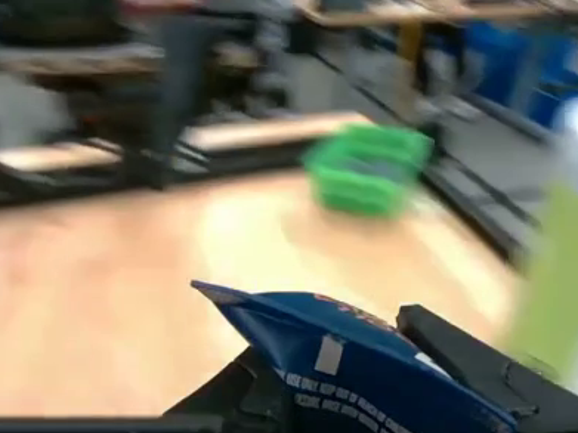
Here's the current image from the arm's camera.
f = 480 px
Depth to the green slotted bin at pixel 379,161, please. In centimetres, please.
Around 65.3 centimetres

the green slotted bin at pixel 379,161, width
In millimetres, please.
Around 145 millimetres

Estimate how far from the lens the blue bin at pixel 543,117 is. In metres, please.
Around 2.905 metres

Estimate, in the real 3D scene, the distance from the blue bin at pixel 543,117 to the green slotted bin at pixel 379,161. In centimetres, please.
Around 270.0 centimetres

